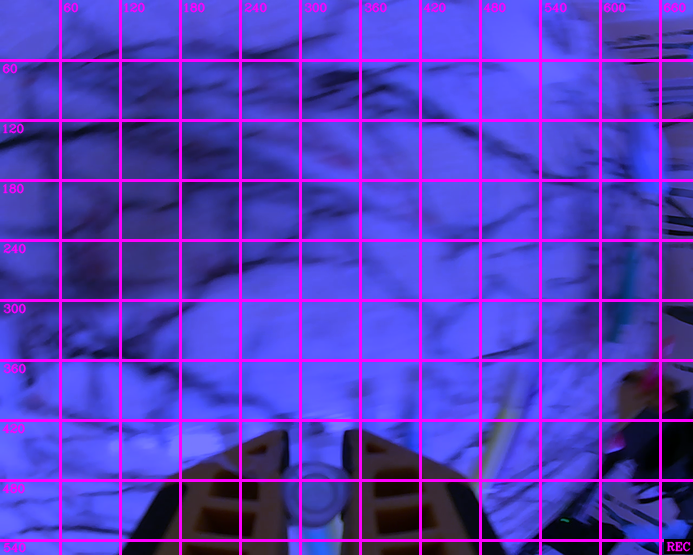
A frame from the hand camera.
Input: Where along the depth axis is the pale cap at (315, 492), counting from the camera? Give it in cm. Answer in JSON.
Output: {"value_cm": 6.3}
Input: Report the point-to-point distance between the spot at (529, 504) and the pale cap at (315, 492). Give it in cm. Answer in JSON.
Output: {"value_cm": 40.1}
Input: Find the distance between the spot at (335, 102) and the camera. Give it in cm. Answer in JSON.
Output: {"value_cm": 14.8}
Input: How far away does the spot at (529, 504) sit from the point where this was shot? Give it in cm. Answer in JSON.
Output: {"value_cm": 28.1}
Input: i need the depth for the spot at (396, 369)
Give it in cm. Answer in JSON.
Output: {"value_cm": 17.5}
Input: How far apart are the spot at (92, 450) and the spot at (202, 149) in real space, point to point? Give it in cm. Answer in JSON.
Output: {"value_cm": 14.2}
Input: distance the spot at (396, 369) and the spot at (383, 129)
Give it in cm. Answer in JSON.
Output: {"value_cm": 11.7}
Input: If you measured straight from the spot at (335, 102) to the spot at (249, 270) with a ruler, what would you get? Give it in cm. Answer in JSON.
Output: {"value_cm": 8.2}
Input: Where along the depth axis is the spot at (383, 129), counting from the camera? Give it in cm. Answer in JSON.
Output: {"value_cm": 15.8}
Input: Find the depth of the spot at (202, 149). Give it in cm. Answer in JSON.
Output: {"value_cm": 13.1}
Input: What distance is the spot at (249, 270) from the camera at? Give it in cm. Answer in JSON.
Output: {"value_cm": 14.3}
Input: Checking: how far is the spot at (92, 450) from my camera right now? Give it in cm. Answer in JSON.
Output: {"value_cm": 12.4}
